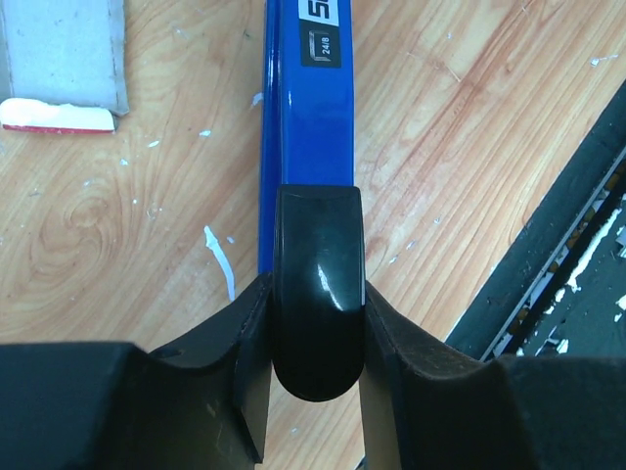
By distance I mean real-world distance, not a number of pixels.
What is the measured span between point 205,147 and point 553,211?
0.187 m

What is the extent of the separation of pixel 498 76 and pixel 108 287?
7.81 inches

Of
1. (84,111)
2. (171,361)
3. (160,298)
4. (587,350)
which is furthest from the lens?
(587,350)

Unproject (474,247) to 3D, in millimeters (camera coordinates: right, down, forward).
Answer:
(75, 4, 184)

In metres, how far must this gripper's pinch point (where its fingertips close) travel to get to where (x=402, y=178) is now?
0.065

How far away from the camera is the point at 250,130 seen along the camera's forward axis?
0.531ft

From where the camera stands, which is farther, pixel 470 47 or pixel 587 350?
pixel 587 350

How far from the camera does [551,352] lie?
7.82 inches

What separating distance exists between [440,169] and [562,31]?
0.090 m

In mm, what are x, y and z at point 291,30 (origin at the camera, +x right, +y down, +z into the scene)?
(-9, -66, 120)

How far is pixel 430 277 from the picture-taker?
0.598 ft

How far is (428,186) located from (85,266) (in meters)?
0.153

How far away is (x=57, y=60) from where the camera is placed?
0.479 feet

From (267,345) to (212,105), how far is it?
10.1 centimetres

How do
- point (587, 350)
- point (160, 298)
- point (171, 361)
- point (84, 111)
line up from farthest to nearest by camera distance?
1. point (587, 350)
2. point (160, 298)
3. point (84, 111)
4. point (171, 361)

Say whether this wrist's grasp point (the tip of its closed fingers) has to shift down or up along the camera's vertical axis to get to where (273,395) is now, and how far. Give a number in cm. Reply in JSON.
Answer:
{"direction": "down", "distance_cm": 5.4}

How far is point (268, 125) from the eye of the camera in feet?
0.460

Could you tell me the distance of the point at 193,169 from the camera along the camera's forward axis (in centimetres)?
16.0

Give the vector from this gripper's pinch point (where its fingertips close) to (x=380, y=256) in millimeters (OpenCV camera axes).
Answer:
(29, -10, 28)

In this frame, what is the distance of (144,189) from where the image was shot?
0.516 feet

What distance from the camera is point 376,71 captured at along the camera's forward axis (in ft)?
0.551

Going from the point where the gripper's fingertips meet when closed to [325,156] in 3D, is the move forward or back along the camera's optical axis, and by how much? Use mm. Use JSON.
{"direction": "back", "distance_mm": 32}

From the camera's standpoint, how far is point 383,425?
0.085 m

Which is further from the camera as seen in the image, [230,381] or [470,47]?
[470,47]

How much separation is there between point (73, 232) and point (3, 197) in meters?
0.029

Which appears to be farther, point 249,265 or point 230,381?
point 249,265

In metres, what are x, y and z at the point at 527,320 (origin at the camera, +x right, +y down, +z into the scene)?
(0.111, 0.044, 0.202)
